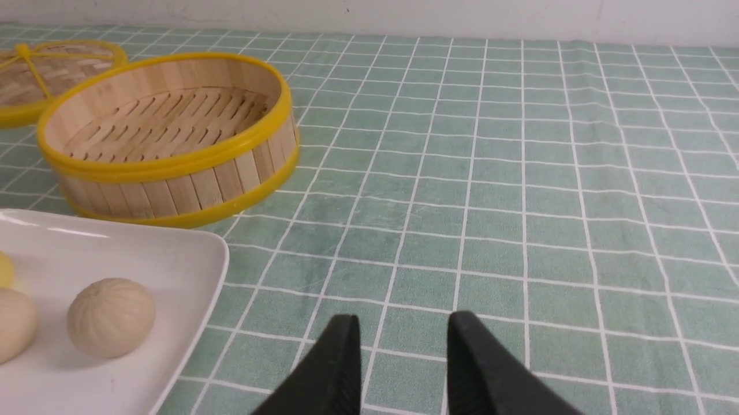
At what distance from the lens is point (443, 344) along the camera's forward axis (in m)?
0.343

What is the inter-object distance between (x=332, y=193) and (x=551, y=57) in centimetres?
39.0

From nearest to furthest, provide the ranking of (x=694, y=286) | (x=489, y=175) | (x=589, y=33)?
1. (x=694, y=286)
2. (x=489, y=175)
3. (x=589, y=33)

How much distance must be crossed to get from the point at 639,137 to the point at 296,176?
13.48 inches

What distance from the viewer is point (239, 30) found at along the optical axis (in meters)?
0.828

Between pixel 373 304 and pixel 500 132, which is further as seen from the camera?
pixel 500 132

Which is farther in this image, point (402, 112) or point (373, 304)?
point (402, 112)

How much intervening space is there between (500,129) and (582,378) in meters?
0.302

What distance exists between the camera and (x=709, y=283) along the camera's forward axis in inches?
14.63

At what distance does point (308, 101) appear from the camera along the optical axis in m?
0.625

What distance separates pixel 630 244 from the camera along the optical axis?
0.407 metres

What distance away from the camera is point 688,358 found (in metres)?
0.325

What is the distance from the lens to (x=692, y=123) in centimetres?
54.1

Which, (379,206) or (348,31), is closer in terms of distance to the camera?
(379,206)

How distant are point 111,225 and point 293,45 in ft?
1.446

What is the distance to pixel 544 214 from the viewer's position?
0.441 metres

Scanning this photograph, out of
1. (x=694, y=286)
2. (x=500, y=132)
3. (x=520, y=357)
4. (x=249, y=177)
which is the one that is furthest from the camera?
(x=500, y=132)

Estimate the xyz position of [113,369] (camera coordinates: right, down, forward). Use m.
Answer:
(-0.169, 0.096, 0.333)

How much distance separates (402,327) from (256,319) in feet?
0.334

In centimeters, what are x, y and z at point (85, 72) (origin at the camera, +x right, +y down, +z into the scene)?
(-36.7, -18.0, 65.4)

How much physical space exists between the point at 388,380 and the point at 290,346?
71 millimetres

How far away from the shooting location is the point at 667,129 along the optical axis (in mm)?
535

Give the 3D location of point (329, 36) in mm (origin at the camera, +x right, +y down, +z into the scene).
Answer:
(-78, -273, 792)
